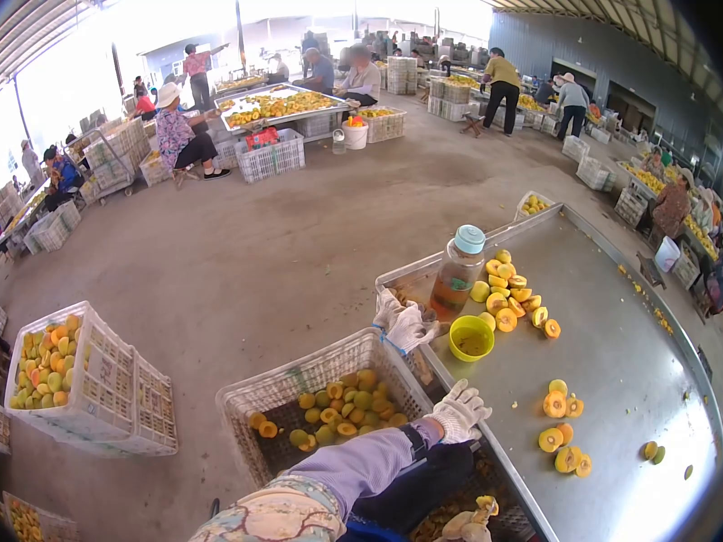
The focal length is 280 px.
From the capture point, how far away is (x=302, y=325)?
3.754ft

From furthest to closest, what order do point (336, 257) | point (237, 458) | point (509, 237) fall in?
point (336, 257) > point (509, 237) > point (237, 458)

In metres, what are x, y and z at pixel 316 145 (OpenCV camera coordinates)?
(-0.437, -1.254, 2.553)

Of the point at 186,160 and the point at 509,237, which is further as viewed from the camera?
the point at 186,160

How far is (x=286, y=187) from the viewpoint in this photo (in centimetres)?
195.3

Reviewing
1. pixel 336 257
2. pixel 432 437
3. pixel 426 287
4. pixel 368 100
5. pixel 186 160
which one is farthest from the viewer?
pixel 368 100

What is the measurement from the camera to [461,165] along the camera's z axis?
2267mm

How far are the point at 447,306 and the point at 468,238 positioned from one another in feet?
0.637

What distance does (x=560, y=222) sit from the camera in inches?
41.65

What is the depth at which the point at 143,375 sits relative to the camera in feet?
2.351

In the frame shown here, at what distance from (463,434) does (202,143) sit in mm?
2494

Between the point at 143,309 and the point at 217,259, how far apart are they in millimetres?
519

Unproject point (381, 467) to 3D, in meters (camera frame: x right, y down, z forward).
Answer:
(0.033, 0.265, 0.304)

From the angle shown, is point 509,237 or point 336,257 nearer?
point 509,237

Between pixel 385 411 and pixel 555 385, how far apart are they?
544 millimetres

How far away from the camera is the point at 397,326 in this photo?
0.607 m

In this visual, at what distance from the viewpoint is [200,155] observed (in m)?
1.913

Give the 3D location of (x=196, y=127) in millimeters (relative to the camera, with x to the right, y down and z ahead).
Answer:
(-1429, -1279, 1889)

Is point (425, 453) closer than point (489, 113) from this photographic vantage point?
Yes

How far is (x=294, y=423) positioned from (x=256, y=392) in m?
0.224

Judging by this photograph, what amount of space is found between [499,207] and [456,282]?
1.509 meters

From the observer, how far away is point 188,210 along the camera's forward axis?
70.05 inches

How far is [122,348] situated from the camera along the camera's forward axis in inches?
25.16
